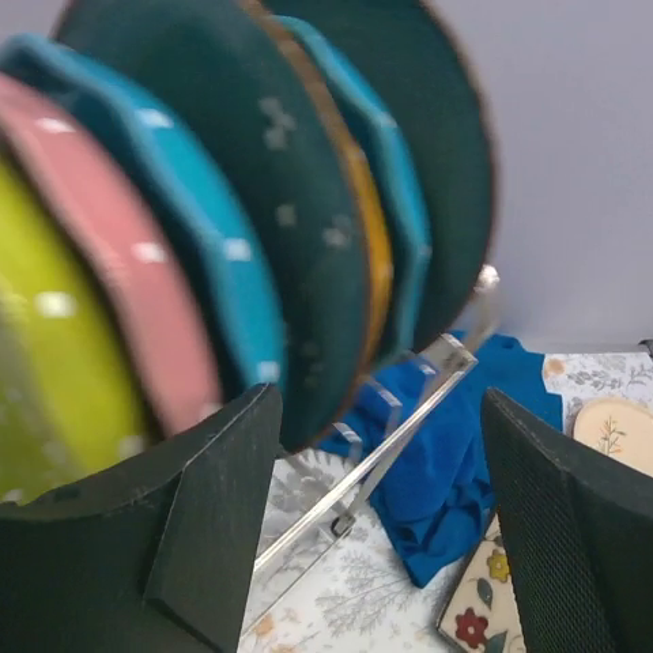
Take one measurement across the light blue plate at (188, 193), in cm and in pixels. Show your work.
Real span: about 13.6 cm
Opposite edges: (46, 38), (285, 370)
Span in pixels = sqrt((285 - 46)^2 + (370 - 38)^2) = 409 px
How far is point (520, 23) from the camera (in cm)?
45.0
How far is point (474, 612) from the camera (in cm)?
58.1
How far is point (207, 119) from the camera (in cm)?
19.9
